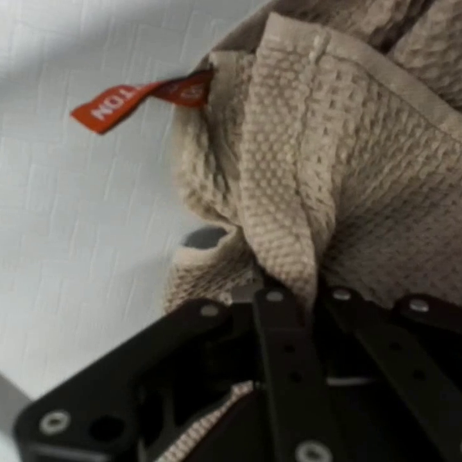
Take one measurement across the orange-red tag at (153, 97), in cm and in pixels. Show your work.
Real size ~ 4.2 cm
Endpoints: (76, 119), (210, 82)
Size in pixels = sqrt((210 - 76)**2 + (119 - 82)**2) = 139 px
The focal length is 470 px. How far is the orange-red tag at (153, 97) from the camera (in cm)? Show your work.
Distance = focal length * real size / size in pixels = 470 * 4.2 / 139 = 14.2 cm
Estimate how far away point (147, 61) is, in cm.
14.0
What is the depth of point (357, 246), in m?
0.156
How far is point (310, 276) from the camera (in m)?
0.130
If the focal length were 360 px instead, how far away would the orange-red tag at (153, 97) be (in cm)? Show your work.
Distance = focal length * real size / size in pixels = 360 * 4.2 / 139 = 10.9 cm
